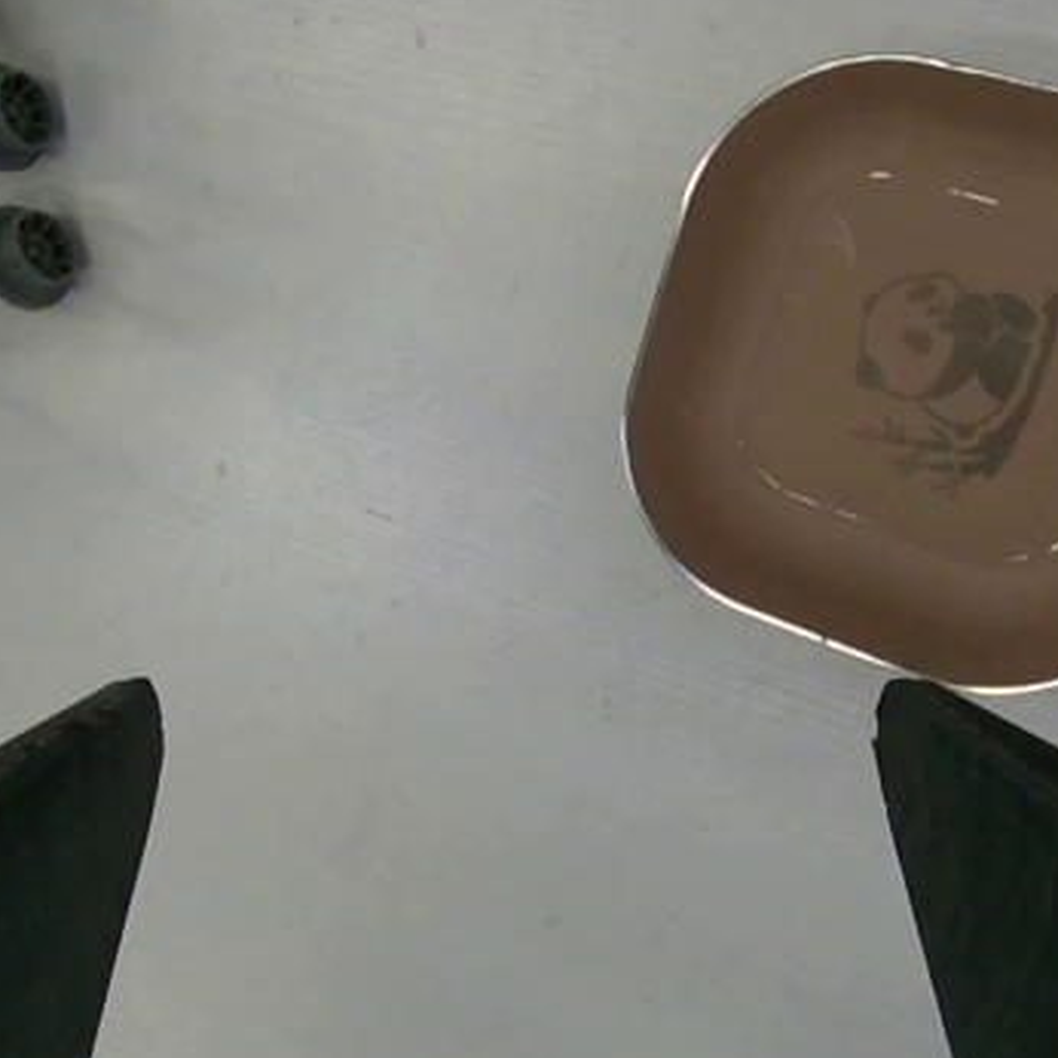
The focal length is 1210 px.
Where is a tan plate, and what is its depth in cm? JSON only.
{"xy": [973, 322], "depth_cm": 31.8}
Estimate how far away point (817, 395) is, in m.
0.336
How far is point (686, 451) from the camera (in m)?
0.343
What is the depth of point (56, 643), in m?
0.457
